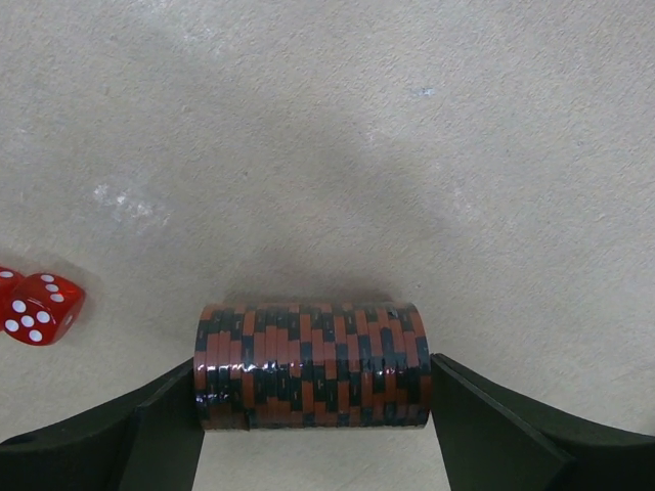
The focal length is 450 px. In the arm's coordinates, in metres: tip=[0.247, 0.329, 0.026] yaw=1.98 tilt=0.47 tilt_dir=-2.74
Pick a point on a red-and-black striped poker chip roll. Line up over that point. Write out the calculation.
Red-and-black striped poker chip roll: pixel (307, 365)
Where the gripper would land: (319, 360)
Offset right in the image ≈ -0.003 m
Offset up in the image ≈ 0.010 m
Image right, in the arm's axes = (cos(yaw), sin(yaw)) = (cos(1.98), sin(1.98)) = (-0.398, 0.917)
Image up, in the arm's axes = (-sin(yaw), cos(yaw)) = (-0.917, -0.398)
Move = offset right * image right + offset up * image up = -0.003 * (-0.398, 0.917) + 0.010 * (-0.917, -0.398) = (-0.008, -0.007) m
New position = tip + move = (0.247, 0.329) + (-0.008, -0.007) = (0.239, 0.322) m
Length of the move = sqrt((-0.008)^2 + (-0.007)^2) = 0.011 m
Lined up before the move (within 0.02 m)? 0.011 < 0.02, so yes
